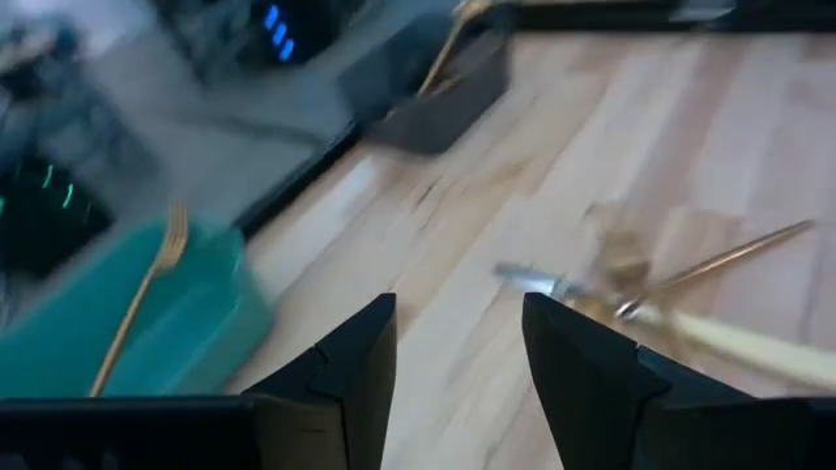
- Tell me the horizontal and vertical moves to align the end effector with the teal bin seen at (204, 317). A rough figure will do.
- 8 in to the left, 6 in down
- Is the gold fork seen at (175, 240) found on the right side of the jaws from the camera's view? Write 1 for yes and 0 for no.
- 0
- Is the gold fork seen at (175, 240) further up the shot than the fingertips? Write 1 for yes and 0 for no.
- 1
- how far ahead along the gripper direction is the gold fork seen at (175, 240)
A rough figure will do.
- 9 in
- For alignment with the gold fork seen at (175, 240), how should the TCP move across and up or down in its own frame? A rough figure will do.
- 9 in to the left, 3 in down
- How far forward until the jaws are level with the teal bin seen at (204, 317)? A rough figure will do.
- 9 in
